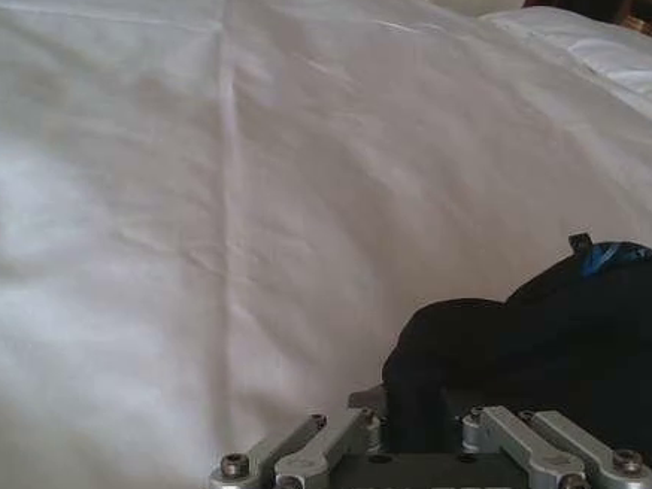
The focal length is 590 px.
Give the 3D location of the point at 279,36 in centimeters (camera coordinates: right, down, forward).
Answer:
(-4.3, -20.0, 58.1)

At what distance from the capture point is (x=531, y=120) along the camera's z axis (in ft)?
2.062

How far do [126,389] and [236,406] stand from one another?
3.6 centimetres

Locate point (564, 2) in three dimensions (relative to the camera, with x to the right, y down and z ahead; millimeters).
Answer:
(1322, -1343, 3187)

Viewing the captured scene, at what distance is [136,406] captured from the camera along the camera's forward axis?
0.630 feet

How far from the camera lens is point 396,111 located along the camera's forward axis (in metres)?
0.522

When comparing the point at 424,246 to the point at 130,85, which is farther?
the point at 130,85

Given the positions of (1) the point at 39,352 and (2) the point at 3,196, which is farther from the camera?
(2) the point at 3,196

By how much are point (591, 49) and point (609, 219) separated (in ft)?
2.865

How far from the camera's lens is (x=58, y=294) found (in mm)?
222

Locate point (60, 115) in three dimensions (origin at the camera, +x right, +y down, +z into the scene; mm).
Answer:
(-140, -68, 327)

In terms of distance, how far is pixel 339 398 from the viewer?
8.61 inches

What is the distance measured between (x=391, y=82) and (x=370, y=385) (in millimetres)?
421

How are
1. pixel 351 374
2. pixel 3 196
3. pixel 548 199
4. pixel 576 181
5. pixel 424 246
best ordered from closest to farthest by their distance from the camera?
pixel 351 374
pixel 3 196
pixel 424 246
pixel 548 199
pixel 576 181

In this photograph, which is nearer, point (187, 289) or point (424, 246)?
point (187, 289)

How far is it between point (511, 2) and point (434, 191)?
3322mm

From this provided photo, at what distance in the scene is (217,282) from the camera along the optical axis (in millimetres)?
242

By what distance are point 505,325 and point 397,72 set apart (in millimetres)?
448

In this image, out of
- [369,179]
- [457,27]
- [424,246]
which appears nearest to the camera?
[424,246]

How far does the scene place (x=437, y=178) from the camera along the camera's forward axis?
42.3cm

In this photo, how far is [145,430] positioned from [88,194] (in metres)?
0.123

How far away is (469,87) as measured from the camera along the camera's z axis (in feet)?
2.208

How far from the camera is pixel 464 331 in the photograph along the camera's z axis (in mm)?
231
